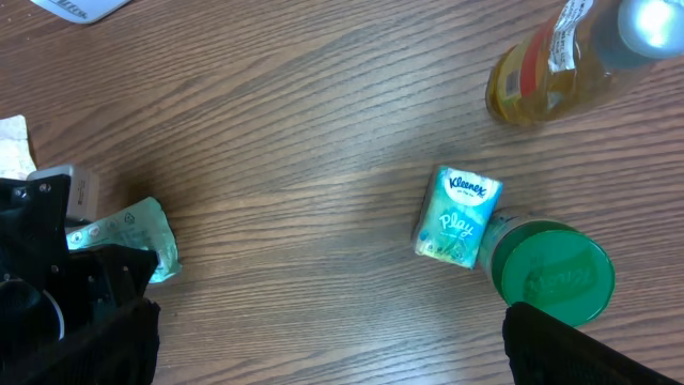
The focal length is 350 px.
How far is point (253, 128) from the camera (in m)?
0.320
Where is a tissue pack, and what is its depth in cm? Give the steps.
Location: (462, 196)
Endpoints: (441, 260), (470, 172)
Size in pixels = √((470 - 441)² + (260 - 172)²) = 93 px
True size ≈ 7.4 cm
Distance from the camera = focal length · true size / size in pixels = 350 · 7.4 / 93 = 27.8 cm
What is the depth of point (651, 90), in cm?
26.1
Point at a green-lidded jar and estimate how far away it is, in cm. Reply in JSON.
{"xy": [547, 266], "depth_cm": 21.4}
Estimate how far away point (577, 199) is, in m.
0.279
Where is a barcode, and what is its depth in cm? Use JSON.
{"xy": [514, 76], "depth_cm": 22.0}
